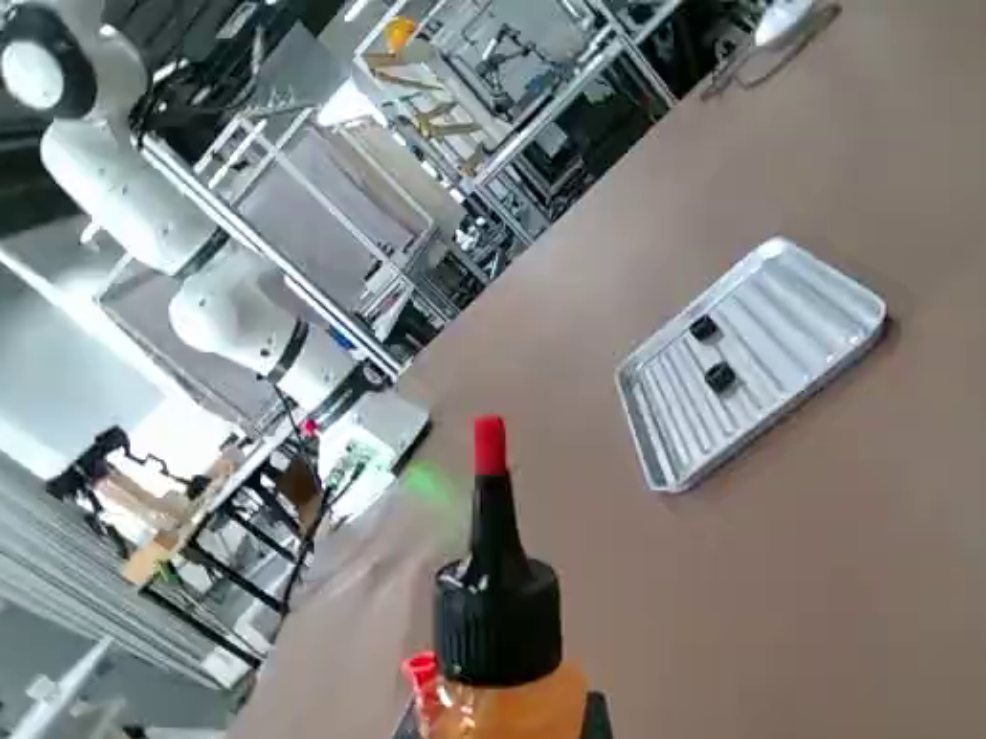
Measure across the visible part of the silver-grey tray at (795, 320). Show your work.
True span ≈ 20.0 cm
Opposite edges: (634, 437), (844, 274)
Span in pixels = √((844 - 634)² + (437 - 274)²) = 266 px
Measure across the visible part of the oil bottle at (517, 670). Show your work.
True span ≈ 2.4 cm
Opposite edges: (436, 665), (582, 675)
Span in pixels = √((582 - 436)² + (675 - 665)²) = 146 px
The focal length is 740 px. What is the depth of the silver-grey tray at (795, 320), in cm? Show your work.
Depth = focal length × true span / span in pixels = 740 × 20.0 / 266 = 55.6 cm
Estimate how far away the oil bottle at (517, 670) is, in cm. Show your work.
Depth = focal length × true span / span in pixels = 740 × 2.4 / 146 = 12.2 cm
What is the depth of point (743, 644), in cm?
38.2
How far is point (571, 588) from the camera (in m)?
0.54
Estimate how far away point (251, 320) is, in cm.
102.1
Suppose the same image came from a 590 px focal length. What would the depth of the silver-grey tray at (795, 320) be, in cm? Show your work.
Depth = focal length × true span / span in pixels = 590 × 20.0 / 266 = 44.4 cm
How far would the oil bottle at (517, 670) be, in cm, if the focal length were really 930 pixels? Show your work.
Depth = focal length × true span / span in pixels = 930 × 2.4 / 146 = 15.3 cm
